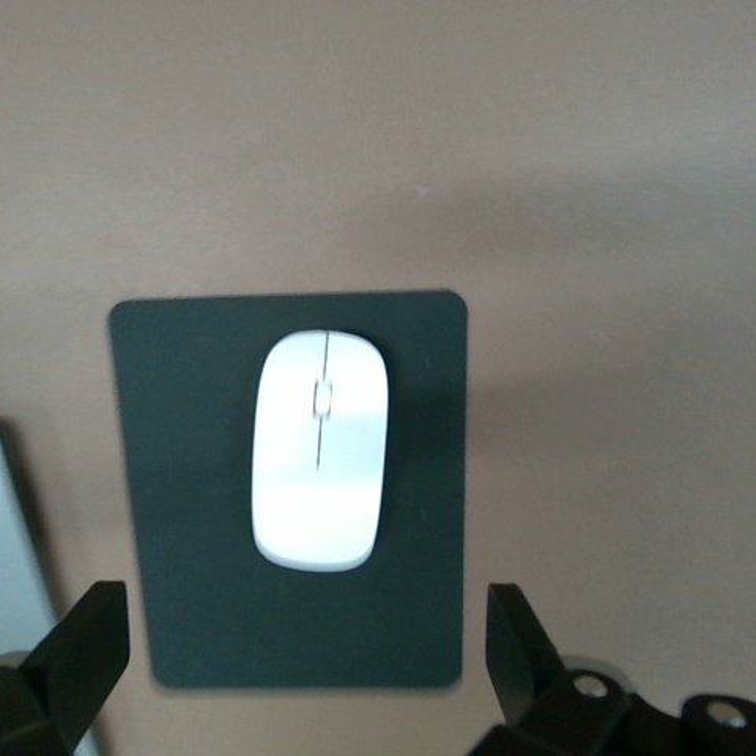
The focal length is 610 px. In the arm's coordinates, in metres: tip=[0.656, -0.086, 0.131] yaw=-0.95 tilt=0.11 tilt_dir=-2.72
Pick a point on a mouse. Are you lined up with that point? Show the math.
Mouse: pixel (320, 446)
Going straight down, the gripper lands at: (327, 477)
Gap right in the image ~ -0.002 m
Gap up in the image ~ 0.014 m
Image right, in the arm's axes = (cos(yaw), sin(yaw)) = (cos(-0.95), sin(-0.95)) = (0.582, -0.813)
Image up, in the arm's axes = (-sin(yaw), cos(yaw)) = (0.813, 0.582)
Move = gap right * image right + gap up * image up = -0.002 * (0.582, -0.813) + 0.014 * (0.813, 0.582) = (0.010, 0.010) m
Goal = tip + move = (0.656, -0.086) + (0.010, 0.010) = (0.666, -0.076) m
Length of the move = sqrt(0.010**2 + 0.010**2) = 0.014 m
Lined up (within 0.02 m)? 0.014 < 0.02, so yes
